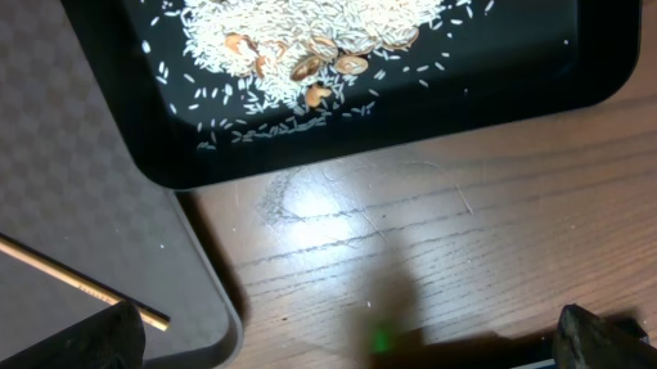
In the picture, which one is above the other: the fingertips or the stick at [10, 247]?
In the picture, the stick at [10, 247] is above the fingertips.
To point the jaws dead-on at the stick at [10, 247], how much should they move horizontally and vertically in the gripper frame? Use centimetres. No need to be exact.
Move 25 cm left and 10 cm down.
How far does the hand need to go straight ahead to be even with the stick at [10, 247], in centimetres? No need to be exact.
Still 19 cm.
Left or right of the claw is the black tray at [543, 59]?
That's right.
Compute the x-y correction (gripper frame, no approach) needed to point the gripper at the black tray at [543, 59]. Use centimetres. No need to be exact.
Shift 12 cm right and 4 cm up.
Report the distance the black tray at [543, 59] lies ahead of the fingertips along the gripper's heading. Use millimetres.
180 mm.
